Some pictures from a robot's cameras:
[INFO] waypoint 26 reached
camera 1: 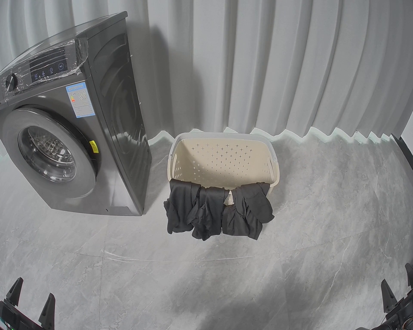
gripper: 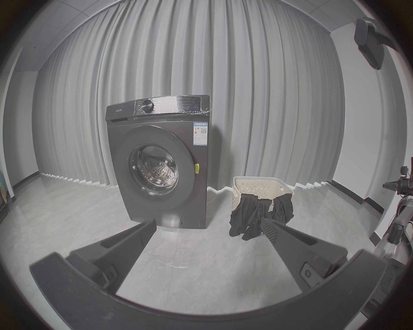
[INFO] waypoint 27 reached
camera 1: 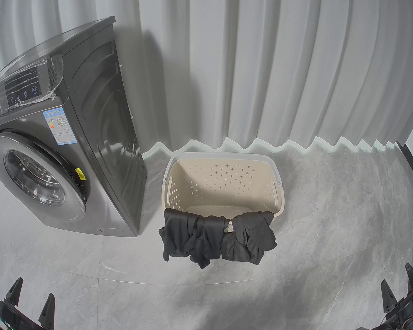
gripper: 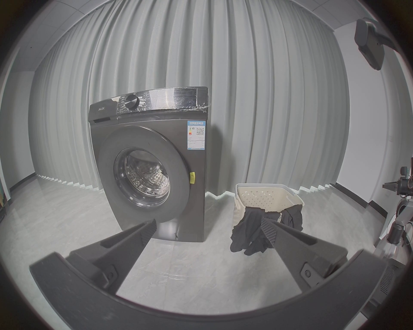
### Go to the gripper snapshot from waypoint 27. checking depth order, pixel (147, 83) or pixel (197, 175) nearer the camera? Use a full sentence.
In the comparison between pixel (147, 83) and pixel (197, 175), the closer to the camera is pixel (197, 175).

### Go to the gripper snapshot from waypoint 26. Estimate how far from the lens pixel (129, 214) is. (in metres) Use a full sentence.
Judging by eye, pixel (129, 214) is 0.704 m from the camera.

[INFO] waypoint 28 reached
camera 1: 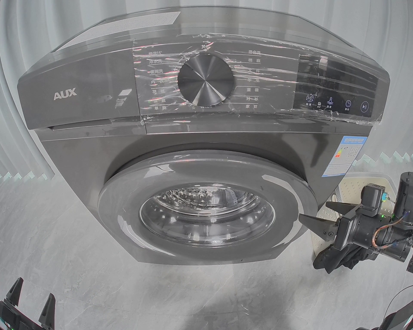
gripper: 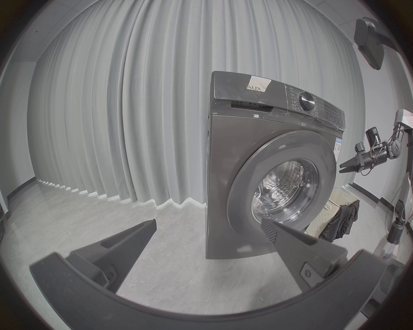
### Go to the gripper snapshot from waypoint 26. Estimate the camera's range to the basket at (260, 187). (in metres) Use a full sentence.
The distance from the camera to the basket at (260, 187) is 0.819 m.

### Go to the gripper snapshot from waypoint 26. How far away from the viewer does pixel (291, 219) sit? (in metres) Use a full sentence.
From where the picture was taken, pixel (291, 219) is about 0.779 m away.

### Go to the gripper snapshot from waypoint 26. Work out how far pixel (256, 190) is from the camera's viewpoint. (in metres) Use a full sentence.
Seen from the camera, pixel (256, 190) lies at a depth of 0.830 m.

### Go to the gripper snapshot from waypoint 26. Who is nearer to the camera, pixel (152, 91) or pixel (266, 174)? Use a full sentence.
Of pixel (152, 91) and pixel (266, 174), the camera is closer to pixel (152, 91).

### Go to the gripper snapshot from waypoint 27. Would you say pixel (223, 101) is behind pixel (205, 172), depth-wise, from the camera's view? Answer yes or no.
yes

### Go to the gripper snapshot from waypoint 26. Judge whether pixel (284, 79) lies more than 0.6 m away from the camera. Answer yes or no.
yes

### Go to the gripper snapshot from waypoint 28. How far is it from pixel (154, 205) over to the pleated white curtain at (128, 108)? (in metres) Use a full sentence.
In the real scene, pixel (154, 205) and the pleated white curtain at (128, 108) are separated by 0.857 m, point to point.

